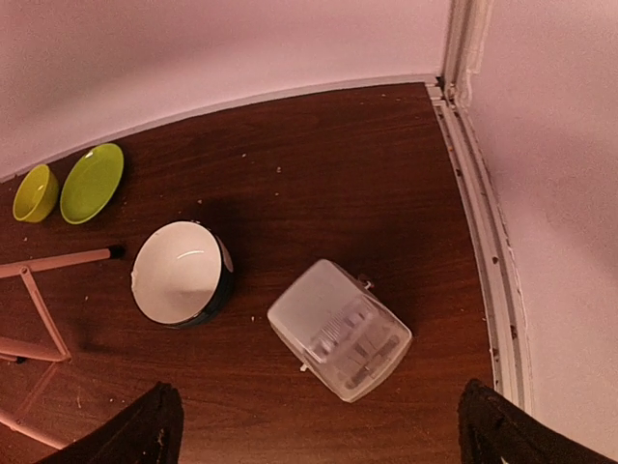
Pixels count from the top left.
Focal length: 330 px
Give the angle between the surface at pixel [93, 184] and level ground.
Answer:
4 degrees
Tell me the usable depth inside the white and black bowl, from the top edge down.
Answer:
0.05 meters
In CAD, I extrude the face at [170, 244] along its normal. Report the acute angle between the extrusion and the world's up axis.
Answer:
57 degrees
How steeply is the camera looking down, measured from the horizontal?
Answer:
65 degrees
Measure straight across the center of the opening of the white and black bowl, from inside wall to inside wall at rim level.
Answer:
0.10 meters
